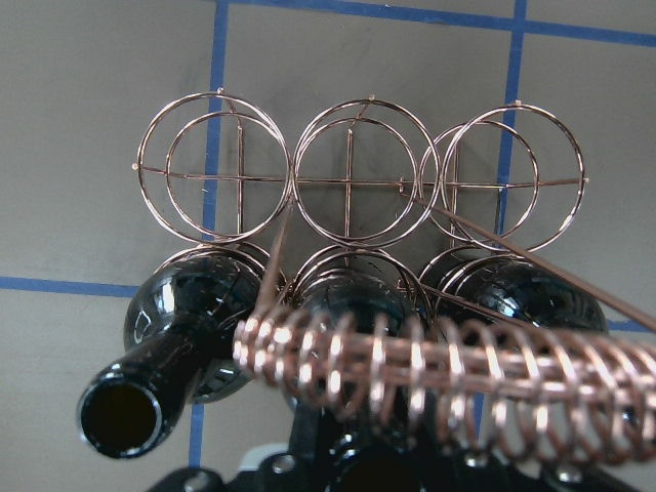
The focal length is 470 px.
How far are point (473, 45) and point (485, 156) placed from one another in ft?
0.29

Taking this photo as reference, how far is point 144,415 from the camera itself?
13.5 cm

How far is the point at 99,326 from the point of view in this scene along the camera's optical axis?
38.7 cm

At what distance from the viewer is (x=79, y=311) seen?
0.39 m

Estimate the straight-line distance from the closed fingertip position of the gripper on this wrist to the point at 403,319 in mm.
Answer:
56

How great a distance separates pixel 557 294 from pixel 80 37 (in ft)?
1.25

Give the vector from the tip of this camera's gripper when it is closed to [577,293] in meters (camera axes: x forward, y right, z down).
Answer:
(0.068, 0.106, -0.036)

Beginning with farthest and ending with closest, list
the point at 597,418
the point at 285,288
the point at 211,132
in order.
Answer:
the point at 211,132 → the point at 285,288 → the point at 597,418

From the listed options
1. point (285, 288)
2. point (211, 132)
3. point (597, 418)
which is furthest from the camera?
point (211, 132)

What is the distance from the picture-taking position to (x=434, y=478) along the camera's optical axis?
10.9 centimetres

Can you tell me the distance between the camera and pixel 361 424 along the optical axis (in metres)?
0.12

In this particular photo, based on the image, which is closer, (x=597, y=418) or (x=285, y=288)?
(x=597, y=418)

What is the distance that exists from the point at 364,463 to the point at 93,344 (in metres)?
0.35

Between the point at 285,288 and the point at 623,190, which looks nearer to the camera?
the point at 285,288

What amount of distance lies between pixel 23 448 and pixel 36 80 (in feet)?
0.99

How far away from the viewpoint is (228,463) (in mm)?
402

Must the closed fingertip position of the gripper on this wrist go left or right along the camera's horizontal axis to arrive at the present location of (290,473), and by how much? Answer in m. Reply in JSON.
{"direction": "left", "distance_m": 0.021}

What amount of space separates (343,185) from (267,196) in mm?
63

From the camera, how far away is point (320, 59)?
372 millimetres

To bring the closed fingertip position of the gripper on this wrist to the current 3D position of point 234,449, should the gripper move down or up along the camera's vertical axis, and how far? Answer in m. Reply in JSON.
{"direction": "down", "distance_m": 0.115}

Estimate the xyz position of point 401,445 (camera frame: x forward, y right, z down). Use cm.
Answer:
(11.8, 1.7, 5.0)

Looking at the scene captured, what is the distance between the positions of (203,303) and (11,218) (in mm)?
258

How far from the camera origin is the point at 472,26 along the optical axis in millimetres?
374

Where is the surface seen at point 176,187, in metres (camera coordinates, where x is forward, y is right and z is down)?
(0.378, -0.126, -0.045)

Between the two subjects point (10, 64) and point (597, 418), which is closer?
point (597, 418)

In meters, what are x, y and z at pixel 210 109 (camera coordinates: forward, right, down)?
(0.373, -0.097, -0.105)

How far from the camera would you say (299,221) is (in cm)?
38.3
